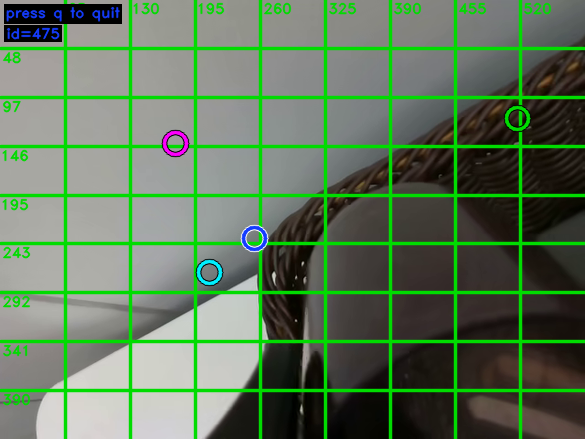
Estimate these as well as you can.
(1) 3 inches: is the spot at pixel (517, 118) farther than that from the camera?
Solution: yes
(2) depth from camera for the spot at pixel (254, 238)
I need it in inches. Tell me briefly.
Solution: Somewhere near 13.8 inches.
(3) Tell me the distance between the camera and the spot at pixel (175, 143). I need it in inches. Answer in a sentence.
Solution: Its depth is about 10.0 inches.
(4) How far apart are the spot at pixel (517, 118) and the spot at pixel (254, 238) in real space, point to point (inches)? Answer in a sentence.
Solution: It comes to 7.2 inches.
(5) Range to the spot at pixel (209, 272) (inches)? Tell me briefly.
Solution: 14.6 inches from the camera.
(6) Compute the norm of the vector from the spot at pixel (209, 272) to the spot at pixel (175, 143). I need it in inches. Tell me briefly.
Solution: approx 5.4 inches
